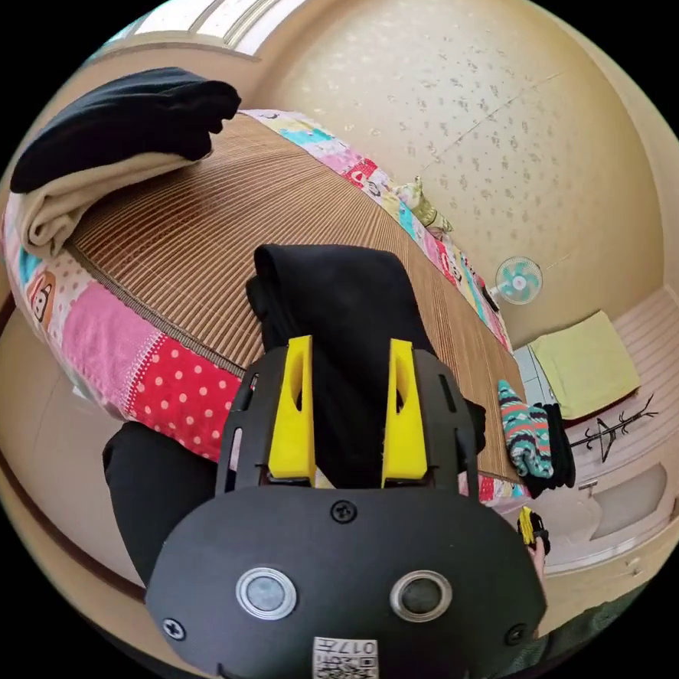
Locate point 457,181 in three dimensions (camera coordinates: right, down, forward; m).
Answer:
(0.948, -1.326, 1.322)

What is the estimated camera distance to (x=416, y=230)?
3.911 ft

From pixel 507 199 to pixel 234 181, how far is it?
6.782 feet

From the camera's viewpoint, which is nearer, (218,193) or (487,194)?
(218,193)

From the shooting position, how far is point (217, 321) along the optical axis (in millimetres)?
262

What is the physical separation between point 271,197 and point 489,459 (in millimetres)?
1024

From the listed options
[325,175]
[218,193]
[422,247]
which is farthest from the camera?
[422,247]

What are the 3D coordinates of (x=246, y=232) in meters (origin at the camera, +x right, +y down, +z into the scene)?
(-0.181, -0.204, 0.365)

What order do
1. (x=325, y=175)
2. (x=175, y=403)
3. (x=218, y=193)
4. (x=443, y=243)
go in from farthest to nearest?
(x=443, y=243), (x=325, y=175), (x=218, y=193), (x=175, y=403)

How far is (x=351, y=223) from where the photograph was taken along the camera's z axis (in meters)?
0.632

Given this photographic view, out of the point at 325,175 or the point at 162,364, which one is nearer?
the point at 162,364

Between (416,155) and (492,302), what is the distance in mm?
1448

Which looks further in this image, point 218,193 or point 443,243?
point 443,243

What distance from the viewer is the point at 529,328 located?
2040mm

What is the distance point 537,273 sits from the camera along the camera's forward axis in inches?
50.99

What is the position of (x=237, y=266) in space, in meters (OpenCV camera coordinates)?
(-0.168, -0.120, 0.321)

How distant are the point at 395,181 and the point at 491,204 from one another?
0.868 m

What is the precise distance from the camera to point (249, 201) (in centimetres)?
40.8

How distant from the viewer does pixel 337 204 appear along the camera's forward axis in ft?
2.130

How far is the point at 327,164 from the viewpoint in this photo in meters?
0.826

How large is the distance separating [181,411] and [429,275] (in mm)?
960

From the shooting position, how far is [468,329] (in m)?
0.901

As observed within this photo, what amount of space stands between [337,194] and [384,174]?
3.667ft
